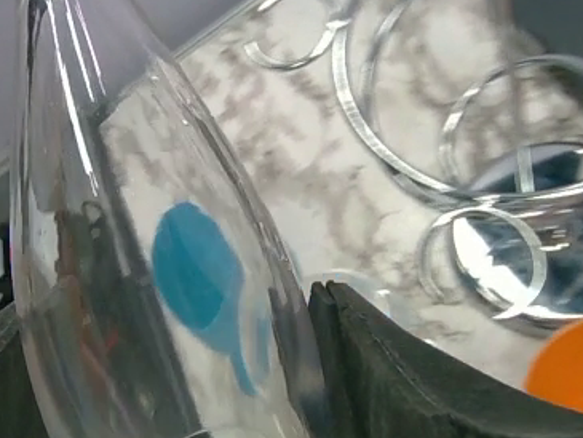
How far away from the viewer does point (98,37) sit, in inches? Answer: I'd say 3.2 in.
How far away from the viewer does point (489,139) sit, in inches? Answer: I'd say 20.7 in.
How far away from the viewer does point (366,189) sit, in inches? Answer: I'd say 21.6 in.
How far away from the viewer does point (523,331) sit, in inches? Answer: I'd say 18.0 in.
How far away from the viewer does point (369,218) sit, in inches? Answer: I'd say 21.2 in.
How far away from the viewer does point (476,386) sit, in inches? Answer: I'd say 3.4 in.
